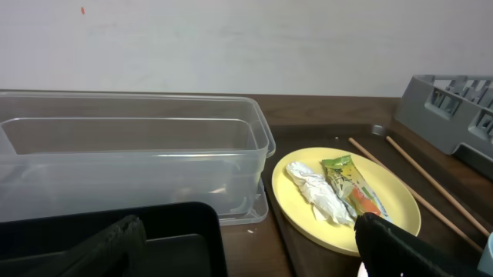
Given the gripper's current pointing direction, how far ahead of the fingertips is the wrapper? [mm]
202

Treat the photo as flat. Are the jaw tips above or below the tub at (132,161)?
below

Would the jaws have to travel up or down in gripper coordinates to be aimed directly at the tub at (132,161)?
down

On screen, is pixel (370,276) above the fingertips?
no

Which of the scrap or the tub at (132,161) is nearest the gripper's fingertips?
tub

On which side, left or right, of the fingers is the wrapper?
right

